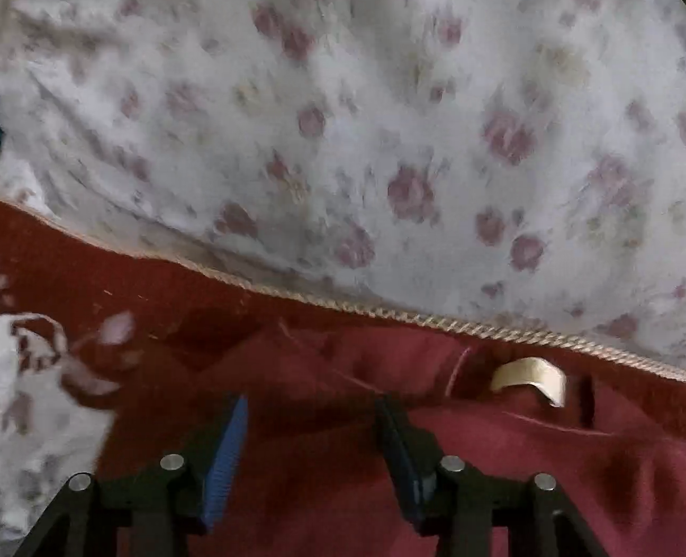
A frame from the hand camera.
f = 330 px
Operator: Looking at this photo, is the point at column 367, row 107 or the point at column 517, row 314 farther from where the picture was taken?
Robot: the point at column 517, row 314
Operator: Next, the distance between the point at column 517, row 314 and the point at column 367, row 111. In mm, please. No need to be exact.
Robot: 142 mm
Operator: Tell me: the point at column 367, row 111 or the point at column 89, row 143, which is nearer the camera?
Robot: the point at column 367, row 111
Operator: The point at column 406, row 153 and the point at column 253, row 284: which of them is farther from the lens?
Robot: the point at column 253, row 284
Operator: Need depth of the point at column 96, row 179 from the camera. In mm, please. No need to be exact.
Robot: 227 mm
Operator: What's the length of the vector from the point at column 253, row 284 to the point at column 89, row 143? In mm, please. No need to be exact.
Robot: 213 mm
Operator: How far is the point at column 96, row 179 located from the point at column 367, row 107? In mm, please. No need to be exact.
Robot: 249 mm
